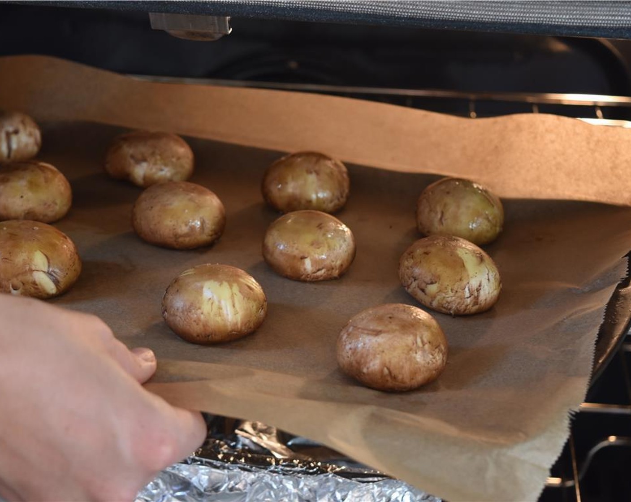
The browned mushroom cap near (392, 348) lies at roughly 54 centimeters from the camera.
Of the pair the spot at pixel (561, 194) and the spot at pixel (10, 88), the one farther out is the spot at pixel (10, 88).
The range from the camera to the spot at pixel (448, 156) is 73 centimeters.
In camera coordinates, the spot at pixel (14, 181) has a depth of 68 centimeters.
